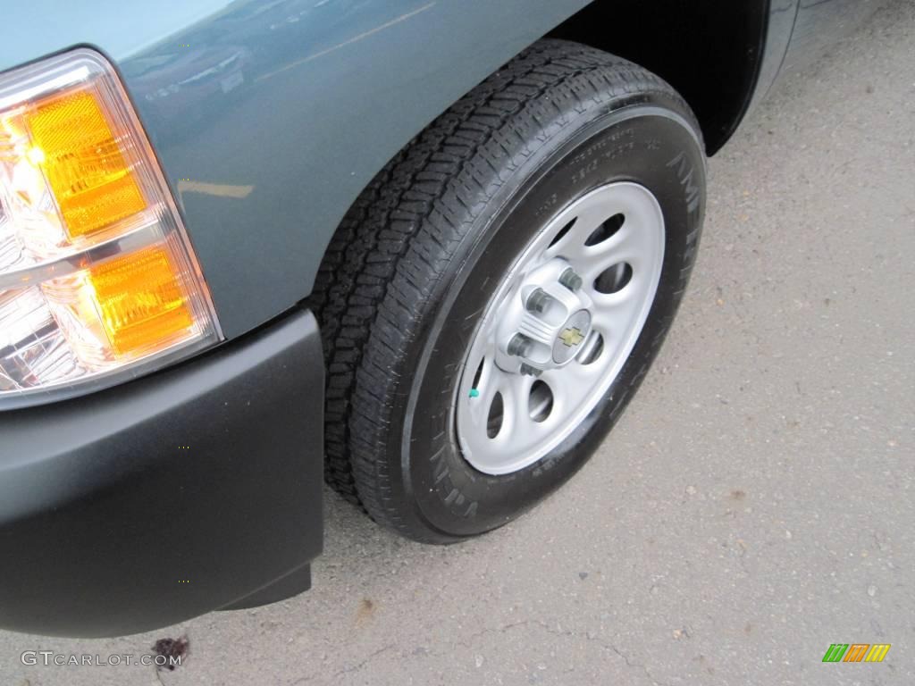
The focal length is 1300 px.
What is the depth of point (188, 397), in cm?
147.3
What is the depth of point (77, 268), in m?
1.389
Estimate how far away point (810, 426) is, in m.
2.167
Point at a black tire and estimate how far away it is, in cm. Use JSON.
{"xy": [462, 259], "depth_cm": 161.5}
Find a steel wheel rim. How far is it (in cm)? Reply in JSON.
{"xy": [559, 328], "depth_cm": 186.3}
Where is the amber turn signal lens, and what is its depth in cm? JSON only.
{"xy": [82, 162], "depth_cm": 135.7}
